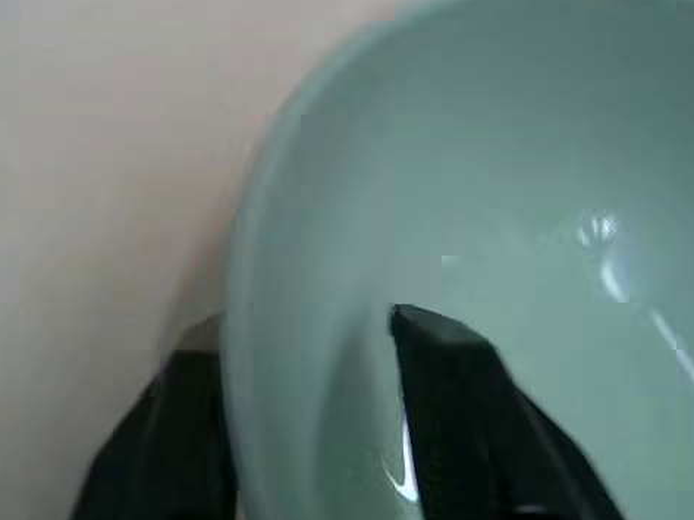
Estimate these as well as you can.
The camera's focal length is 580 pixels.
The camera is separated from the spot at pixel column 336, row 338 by 10 centimeters.
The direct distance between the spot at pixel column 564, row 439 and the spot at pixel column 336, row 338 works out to 4 centimeters.
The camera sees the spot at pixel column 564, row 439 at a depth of 7 centimeters.
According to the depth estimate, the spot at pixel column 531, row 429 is 7 centimeters from the camera.
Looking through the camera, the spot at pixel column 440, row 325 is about 9 centimeters away.
